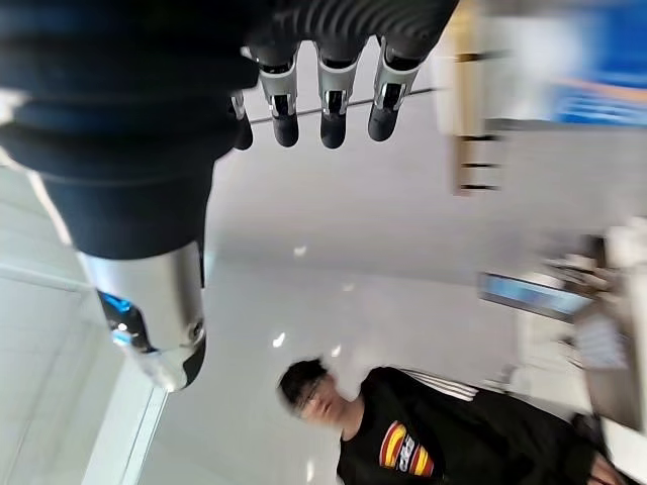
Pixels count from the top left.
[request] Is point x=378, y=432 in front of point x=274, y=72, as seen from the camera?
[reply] No.
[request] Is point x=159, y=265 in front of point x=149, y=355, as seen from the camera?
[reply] Yes.
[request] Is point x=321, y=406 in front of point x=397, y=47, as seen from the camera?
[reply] No.
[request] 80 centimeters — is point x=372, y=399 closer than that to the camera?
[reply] No.
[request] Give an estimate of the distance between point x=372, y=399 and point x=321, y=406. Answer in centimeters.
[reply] 18.8
